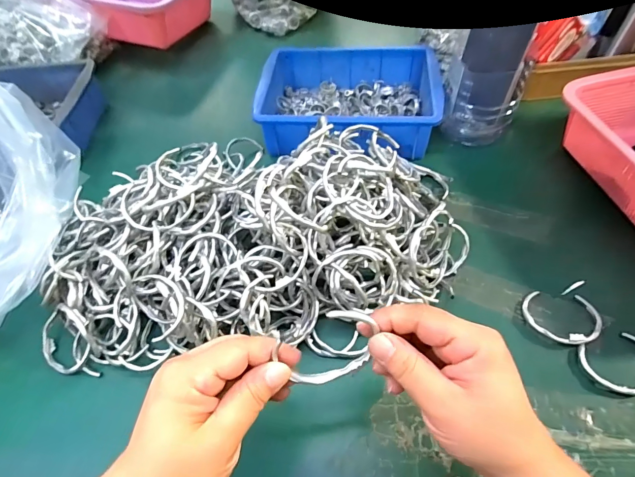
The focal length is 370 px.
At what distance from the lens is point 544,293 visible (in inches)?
15.05

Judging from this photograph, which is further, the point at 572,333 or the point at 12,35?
the point at 12,35

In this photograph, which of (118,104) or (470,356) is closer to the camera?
(470,356)

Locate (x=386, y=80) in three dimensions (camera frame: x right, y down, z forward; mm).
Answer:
(109, -249, 576)

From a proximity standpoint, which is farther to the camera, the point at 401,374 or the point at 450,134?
the point at 450,134

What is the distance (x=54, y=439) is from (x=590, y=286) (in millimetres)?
542

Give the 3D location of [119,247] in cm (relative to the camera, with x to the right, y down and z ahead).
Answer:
(-18.9, 0.9, 35.0)

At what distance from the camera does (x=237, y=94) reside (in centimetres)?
66.6

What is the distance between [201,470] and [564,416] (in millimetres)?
300

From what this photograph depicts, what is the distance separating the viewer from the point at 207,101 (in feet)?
2.148

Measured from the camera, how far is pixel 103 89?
628 mm

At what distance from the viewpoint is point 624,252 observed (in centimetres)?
39.6

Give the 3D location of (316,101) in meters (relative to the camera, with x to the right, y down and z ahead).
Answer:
(-0.002, -0.208, 0.557)

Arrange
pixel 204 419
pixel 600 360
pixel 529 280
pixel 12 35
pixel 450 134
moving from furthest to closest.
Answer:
pixel 12 35, pixel 450 134, pixel 529 280, pixel 600 360, pixel 204 419

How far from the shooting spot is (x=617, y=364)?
0.331 m

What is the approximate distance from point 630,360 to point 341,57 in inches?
20.22

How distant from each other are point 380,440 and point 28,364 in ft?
1.154

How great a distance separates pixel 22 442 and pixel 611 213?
0.656 m

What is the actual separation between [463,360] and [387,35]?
0.709 m

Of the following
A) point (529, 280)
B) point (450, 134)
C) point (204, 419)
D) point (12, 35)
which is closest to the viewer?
point (204, 419)

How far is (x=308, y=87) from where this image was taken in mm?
601

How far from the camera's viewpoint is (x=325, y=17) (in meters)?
0.743

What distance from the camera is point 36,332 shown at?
376 millimetres
